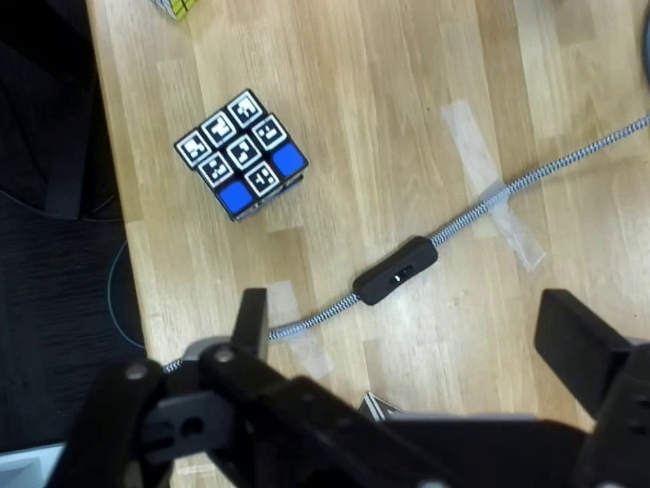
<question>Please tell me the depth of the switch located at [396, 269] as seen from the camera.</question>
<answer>32.3 centimeters</answer>
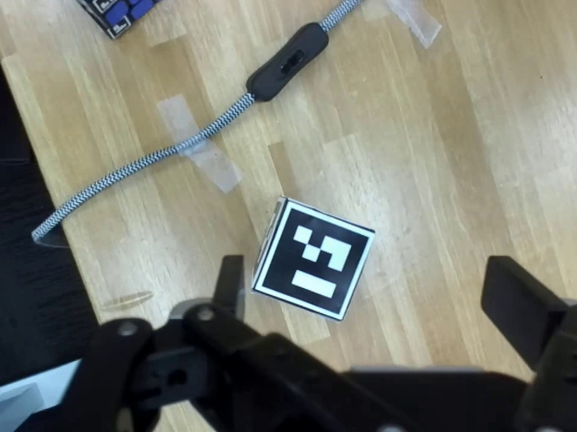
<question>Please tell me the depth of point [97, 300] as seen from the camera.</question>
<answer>29.0 centimeters</answer>
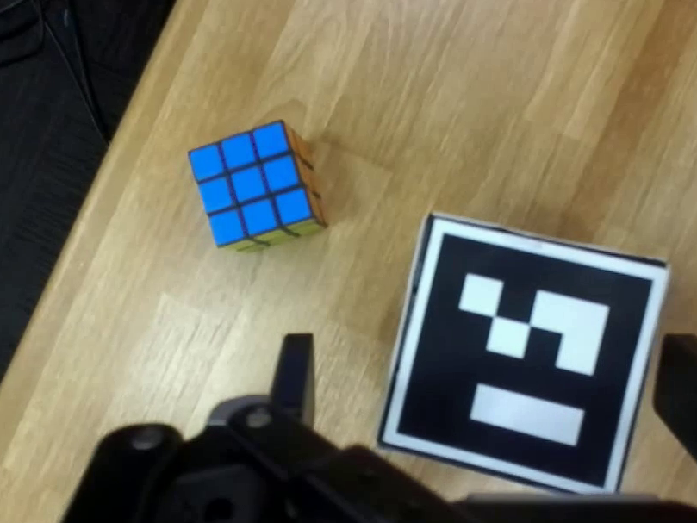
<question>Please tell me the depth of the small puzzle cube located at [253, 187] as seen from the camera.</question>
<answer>17.4 centimeters</answer>
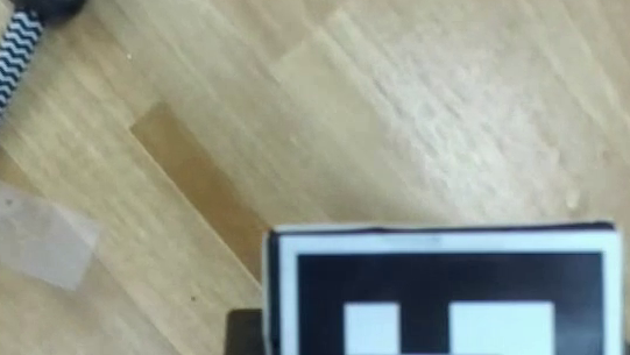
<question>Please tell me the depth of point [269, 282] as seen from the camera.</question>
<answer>13.6 centimeters</answer>
